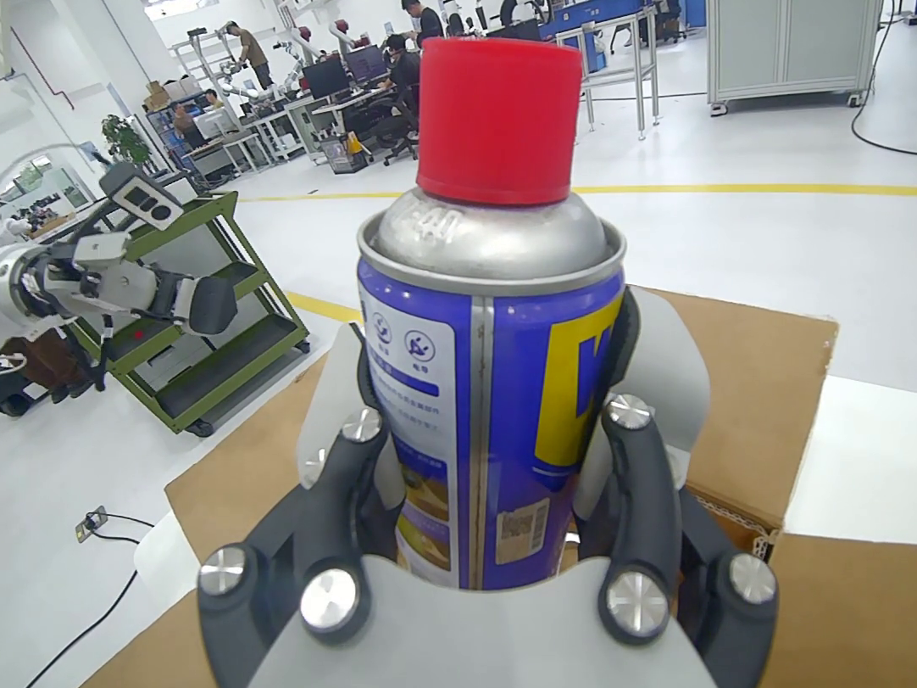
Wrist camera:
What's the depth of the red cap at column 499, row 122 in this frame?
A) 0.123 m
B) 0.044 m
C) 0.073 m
C) 0.073 m
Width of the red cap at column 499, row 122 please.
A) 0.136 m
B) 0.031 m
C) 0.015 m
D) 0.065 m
B) 0.031 m
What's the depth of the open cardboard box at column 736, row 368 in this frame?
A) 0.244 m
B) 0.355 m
A) 0.244 m
